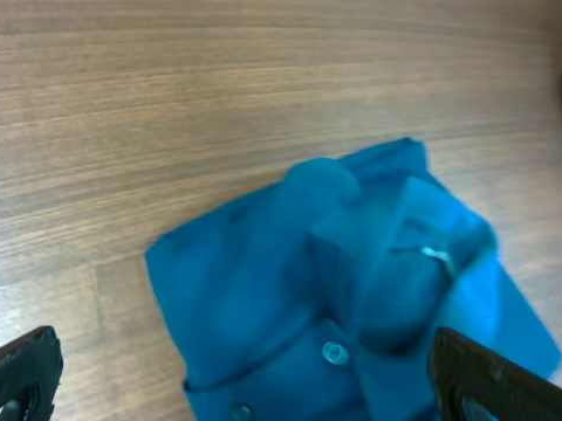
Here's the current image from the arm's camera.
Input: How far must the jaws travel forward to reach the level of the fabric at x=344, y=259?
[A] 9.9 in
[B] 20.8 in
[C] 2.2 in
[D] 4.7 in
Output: [D]
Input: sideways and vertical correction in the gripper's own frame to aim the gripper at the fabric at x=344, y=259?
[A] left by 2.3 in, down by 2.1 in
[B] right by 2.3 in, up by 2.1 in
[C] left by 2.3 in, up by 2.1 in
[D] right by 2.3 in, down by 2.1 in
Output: [D]
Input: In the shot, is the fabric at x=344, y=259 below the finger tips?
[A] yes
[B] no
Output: [B]
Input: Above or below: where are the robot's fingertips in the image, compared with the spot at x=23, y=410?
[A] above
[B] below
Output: [A]
